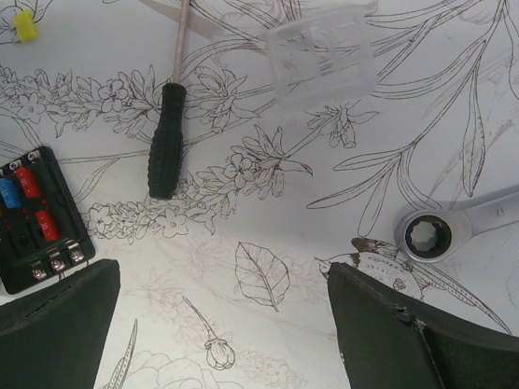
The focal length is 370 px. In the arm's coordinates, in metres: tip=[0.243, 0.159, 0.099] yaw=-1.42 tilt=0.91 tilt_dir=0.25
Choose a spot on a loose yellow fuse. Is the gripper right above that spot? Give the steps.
Loose yellow fuse: at (25, 24)
Going straight down, the gripper lands at: (238, 257)
Offset right in the picture ≈ -0.148 m
Offset up in the picture ≈ 0.163 m
Picture right, in the arm's axes = (cos(yaw), sin(yaw)) = (cos(-1.42), sin(-1.42)) = (0.150, -0.989)
Picture up, in the arm's axes = (-sin(yaw), cos(yaw)) = (0.989, 0.150)
Move = offset right * picture right + offset up * picture up = -0.148 * (0.150, -0.989) + 0.163 * (0.989, 0.150) = (0.139, 0.171) m
Goal = tip + move = (0.243, 0.159) + (0.139, 0.171) = (0.382, 0.330) m
Length of the move = sqrt(0.139^2 + 0.171^2) = 0.220 m
Lined up (within 0.02 m)? 0.220 >= 0.02, so no
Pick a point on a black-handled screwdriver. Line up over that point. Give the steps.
Black-handled screwdriver: at (167, 140)
Going straight down, the gripper lands at: (238, 257)
Offset right in the picture ≈ -0.041 m
Offset up in the picture ≈ 0.074 m
Picture right, in the arm's axes = (cos(yaw), sin(yaw)) = (cos(-1.42), sin(-1.42)) = (0.150, -0.989)
Picture up, in the arm's axes = (-sin(yaw), cos(yaw)) = (0.989, 0.150)
Move = offset right * picture right + offset up * picture up = -0.041 * (0.150, -0.989) + 0.074 * (0.989, 0.150) = (0.067, 0.052) m
Goal = tip + move = (0.243, 0.159) + (0.067, 0.052) = (0.310, 0.211) m
Length of the move = sqrt(0.067^2 + 0.052^2) = 0.085 m
Lined up to begin with (within 0.02 m)? 0.085 >= 0.02, so no
